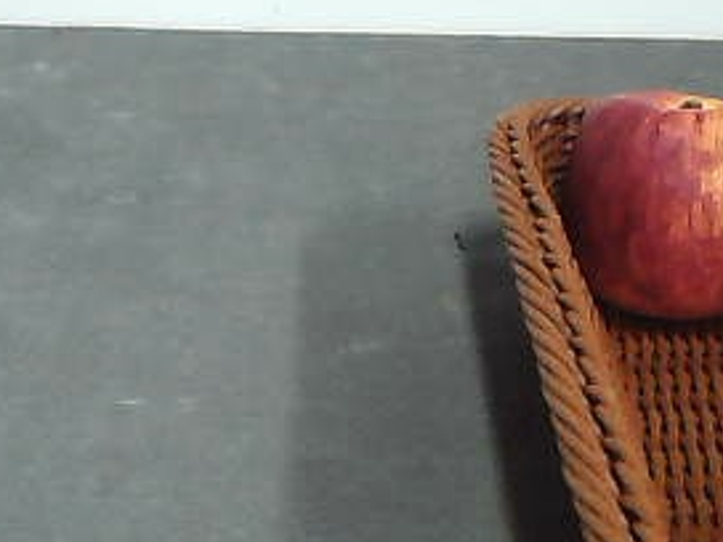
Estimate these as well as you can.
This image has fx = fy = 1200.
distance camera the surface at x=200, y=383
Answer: about 379 mm
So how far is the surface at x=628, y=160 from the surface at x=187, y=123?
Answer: about 261 mm
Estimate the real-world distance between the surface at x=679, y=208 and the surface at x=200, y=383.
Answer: about 152 mm
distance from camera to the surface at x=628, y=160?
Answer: about 384 mm
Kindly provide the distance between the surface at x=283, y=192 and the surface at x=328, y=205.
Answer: about 22 mm
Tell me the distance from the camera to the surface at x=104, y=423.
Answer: about 355 mm
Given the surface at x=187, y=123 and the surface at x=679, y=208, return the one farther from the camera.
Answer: the surface at x=187, y=123
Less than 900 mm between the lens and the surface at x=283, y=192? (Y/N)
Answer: Y
